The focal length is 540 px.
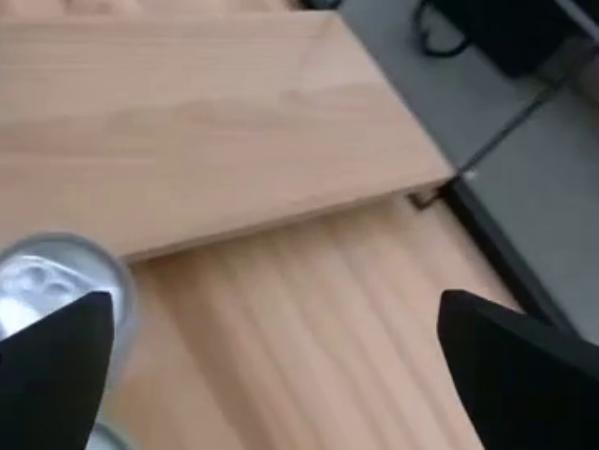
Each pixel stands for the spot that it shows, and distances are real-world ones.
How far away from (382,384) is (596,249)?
6.447 feet

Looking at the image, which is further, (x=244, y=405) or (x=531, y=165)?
(x=531, y=165)

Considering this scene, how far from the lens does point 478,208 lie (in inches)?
18.57

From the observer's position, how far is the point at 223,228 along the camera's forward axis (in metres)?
0.33

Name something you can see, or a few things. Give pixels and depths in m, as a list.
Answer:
- shelf (153, 125): 0.347 m

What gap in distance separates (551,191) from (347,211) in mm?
1948

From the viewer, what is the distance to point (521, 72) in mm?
2452

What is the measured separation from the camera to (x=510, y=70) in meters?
2.45

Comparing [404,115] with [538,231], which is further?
[538,231]

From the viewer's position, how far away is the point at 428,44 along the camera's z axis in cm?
234.2

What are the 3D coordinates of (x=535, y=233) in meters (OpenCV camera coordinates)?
(0.800, 0.028, 1.968)

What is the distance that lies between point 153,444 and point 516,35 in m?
2.45

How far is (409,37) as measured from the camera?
2340mm

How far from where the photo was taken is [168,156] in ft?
1.11

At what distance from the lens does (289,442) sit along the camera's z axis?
1.028 feet

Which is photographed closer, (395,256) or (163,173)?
(163,173)

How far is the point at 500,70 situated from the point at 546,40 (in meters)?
0.21

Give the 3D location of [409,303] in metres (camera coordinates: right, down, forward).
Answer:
(0.078, 0.057, 0.409)
